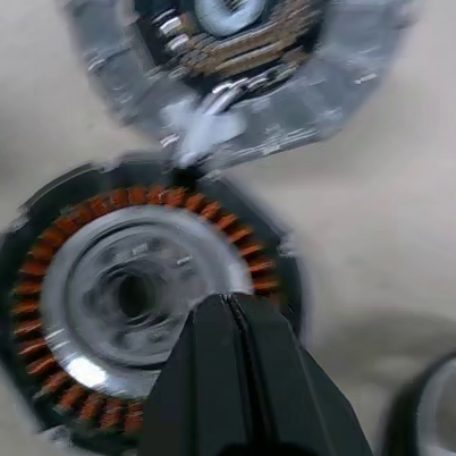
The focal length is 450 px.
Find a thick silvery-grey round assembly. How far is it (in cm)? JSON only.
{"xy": [317, 45], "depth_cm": 12.2}
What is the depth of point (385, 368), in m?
0.148
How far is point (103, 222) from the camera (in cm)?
14.2
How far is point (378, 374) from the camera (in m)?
0.147
